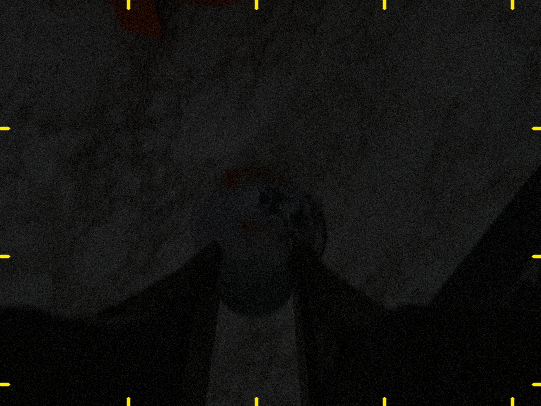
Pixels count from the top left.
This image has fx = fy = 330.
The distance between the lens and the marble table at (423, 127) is 33.5 cm.
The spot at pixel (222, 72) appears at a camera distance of 32.6 cm.
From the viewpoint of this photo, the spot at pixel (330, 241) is 36.7 cm away.
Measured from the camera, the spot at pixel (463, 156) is 34.2 cm away.
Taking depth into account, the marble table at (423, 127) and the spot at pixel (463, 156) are 5.4 cm apart.
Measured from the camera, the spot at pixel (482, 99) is 32.8 cm away.
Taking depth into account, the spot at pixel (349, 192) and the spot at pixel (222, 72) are 17.8 cm apart.
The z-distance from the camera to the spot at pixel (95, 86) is 33.1 cm.
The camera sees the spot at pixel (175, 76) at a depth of 32.7 cm.
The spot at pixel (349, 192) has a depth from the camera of 35.3 cm.
